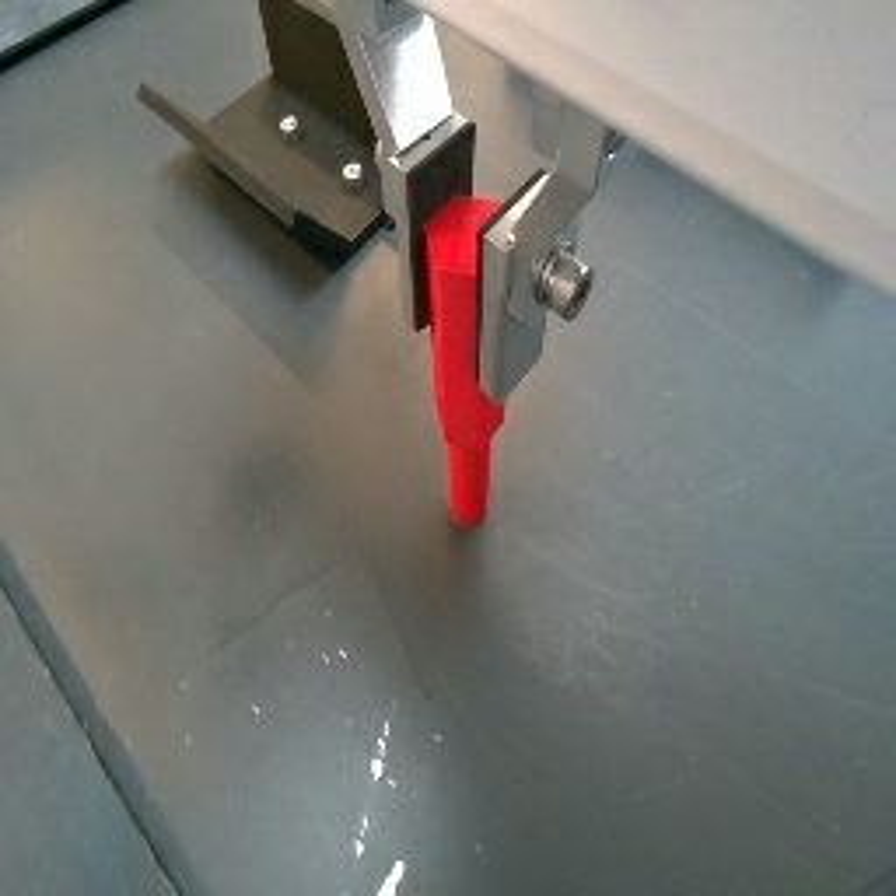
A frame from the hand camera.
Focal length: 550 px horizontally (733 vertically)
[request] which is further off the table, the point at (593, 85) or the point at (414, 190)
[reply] the point at (593, 85)
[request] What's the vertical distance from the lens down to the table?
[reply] 18.5 centimeters
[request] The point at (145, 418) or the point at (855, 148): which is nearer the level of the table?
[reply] the point at (145, 418)
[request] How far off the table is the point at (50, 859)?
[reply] 2.0 centimeters
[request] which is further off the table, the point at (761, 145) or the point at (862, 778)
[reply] the point at (761, 145)
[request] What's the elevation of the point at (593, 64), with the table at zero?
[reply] 14.3 centimeters
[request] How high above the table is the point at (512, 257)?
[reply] 10.5 centimeters
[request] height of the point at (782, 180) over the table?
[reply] 14.3 centimeters
